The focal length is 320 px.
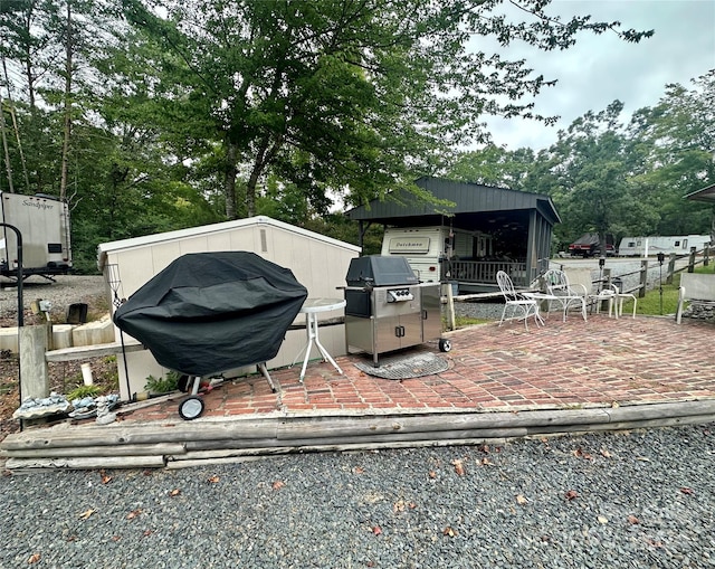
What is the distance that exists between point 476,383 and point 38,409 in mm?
3751

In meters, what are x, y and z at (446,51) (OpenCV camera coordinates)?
(1.51, -3.96, 5.45)

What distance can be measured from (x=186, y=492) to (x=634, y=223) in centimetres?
3751

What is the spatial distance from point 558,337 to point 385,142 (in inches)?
206

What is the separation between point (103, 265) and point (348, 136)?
5.18 meters

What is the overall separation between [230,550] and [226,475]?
62cm

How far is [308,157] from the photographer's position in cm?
838

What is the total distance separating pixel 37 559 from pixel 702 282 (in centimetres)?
861

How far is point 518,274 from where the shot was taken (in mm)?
10531

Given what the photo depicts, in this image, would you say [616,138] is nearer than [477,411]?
No

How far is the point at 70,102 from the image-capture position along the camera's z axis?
8.09 metres

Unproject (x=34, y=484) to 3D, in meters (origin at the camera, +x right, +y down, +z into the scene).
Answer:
(-2.16, 1.34, 2.14)

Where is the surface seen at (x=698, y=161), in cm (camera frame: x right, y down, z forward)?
(2236, -805, 2095)

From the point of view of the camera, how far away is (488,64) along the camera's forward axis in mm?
5645

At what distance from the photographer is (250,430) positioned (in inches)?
92.3

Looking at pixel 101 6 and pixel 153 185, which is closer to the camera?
pixel 101 6

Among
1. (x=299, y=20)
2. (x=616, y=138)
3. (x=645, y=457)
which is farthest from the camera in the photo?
(x=616, y=138)

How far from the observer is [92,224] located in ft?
43.2

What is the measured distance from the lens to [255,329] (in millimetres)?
2645

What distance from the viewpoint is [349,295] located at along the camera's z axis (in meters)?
3.86

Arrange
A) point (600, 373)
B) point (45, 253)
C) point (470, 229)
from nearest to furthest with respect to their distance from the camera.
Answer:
point (600, 373), point (45, 253), point (470, 229)

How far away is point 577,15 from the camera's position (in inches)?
176

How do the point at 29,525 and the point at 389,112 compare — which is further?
the point at 389,112
